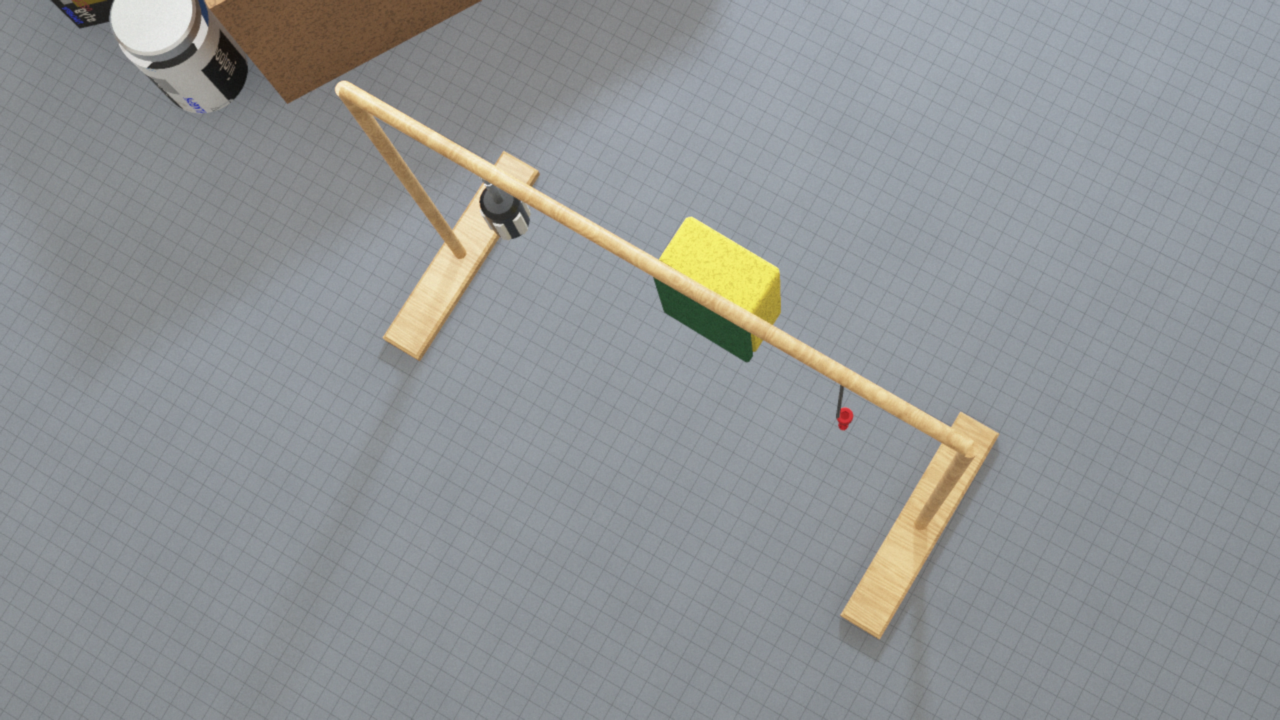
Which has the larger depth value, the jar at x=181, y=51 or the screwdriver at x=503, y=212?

the jar

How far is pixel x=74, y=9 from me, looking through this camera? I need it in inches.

48.6 inches

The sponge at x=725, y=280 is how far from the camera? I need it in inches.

33.5 inches

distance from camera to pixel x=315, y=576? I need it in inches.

45.7 inches

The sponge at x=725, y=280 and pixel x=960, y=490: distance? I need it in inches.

13.6 inches

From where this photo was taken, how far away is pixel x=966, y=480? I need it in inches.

44.2 inches

